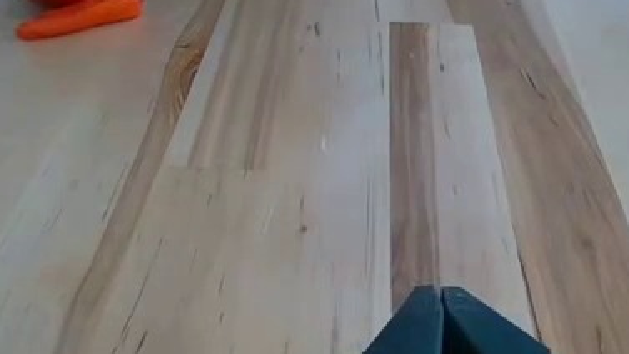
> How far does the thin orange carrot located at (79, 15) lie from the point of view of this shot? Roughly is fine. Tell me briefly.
It's 281 mm away.
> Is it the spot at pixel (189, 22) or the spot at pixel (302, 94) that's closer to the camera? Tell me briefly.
The spot at pixel (302, 94) is the nearer one.
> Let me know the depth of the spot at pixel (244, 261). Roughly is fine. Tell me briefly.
182 mm, roughly.
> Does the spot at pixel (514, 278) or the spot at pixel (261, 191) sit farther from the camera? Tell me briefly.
The spot at pixel (261, 191) is more distant.
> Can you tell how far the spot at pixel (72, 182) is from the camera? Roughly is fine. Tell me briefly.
About 213 mm from the camera.
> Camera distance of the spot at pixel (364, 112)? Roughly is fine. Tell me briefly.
About 235 mm from the camera.
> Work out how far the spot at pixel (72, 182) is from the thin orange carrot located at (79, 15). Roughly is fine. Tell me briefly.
They're about 106 mm apart.
